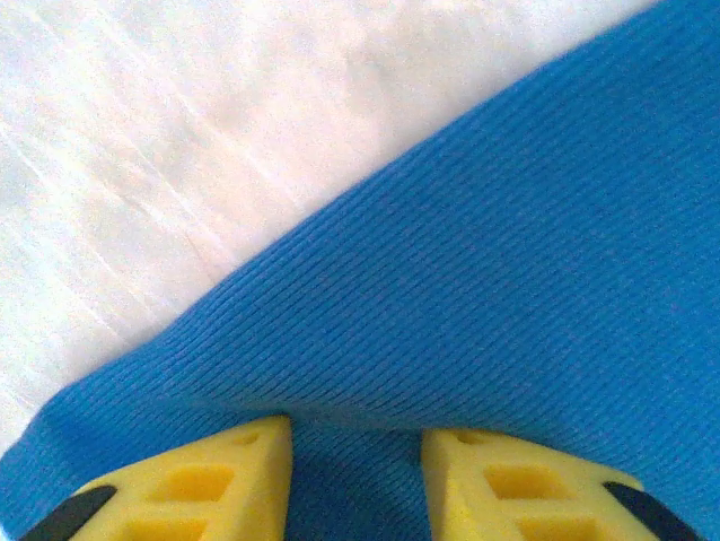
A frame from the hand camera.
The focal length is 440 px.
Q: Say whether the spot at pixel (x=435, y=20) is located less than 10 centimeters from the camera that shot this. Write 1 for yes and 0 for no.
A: 1
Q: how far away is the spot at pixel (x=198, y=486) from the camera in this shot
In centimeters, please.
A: 7.2 centimeters, roughly.
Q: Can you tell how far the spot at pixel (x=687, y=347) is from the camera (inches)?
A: About 3.1 inches from the camera.
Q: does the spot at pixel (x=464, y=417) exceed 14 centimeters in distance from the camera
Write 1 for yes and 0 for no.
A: 0
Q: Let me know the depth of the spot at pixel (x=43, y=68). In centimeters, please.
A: Roughly 7.6 centimeters.
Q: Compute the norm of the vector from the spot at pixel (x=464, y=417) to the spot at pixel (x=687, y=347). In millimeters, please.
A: I'd say 41 millimeters.
